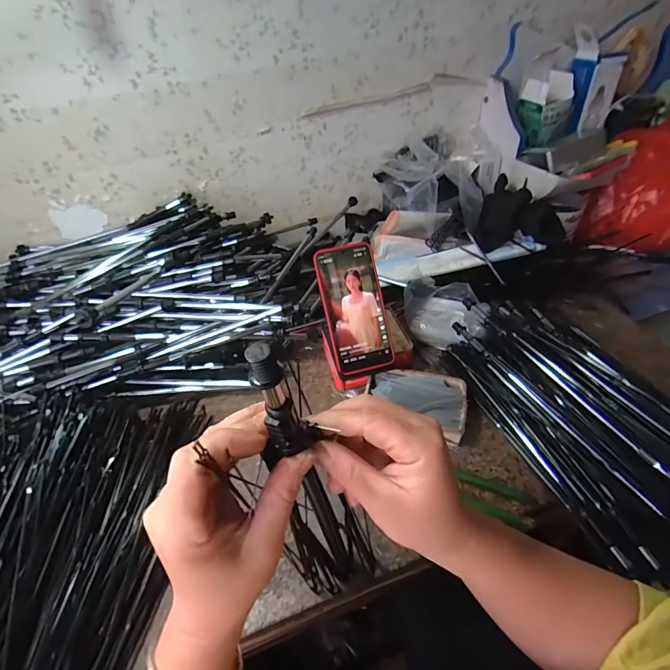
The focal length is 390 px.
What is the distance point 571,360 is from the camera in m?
0.49

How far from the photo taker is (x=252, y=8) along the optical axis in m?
0.60

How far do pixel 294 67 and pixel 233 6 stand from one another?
119 mm

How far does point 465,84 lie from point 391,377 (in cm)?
62.4

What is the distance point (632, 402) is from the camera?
44.5 cm

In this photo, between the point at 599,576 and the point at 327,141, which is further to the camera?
the point at 327,141

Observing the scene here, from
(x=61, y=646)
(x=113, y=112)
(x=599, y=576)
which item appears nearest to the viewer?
(x=599, y=576)

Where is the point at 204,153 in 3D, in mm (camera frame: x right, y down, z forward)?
(-234, -325, 707)

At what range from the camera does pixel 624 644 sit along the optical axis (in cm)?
23.5

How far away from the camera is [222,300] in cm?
59.2

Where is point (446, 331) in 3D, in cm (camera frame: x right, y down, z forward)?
(16.9, -0.6, 59.7)

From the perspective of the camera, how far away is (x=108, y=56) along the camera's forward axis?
575 millimetres

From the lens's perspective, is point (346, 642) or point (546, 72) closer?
point (546, 72)

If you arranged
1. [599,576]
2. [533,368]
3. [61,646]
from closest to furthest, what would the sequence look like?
[599,576] → [61,646] → [533,368]

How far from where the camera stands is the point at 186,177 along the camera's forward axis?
0.72m

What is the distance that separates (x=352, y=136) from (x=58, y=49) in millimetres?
475

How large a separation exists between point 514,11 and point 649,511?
831mm

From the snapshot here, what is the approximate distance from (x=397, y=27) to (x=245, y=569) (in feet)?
2.68

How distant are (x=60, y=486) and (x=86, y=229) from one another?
0.50 m

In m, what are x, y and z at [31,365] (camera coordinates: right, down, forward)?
(-0.418, 0.042, 0.541)

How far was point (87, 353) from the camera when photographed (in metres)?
0.54

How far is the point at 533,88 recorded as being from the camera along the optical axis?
0.76 metres

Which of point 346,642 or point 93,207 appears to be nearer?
point 93,207
